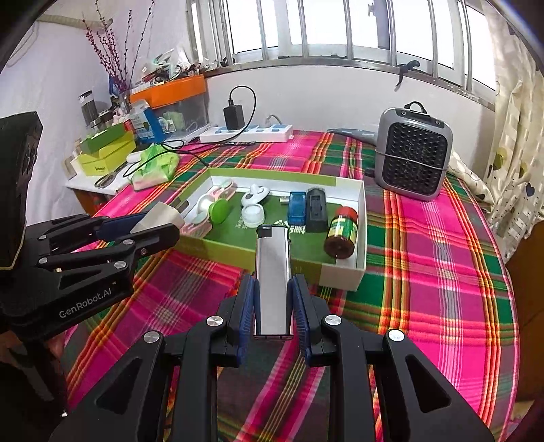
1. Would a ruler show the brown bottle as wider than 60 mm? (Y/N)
N.
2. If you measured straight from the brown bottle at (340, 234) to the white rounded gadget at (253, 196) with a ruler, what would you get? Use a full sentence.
Taking depth into account, the brown bottle and the white rounded gadget are 128 mm apart.
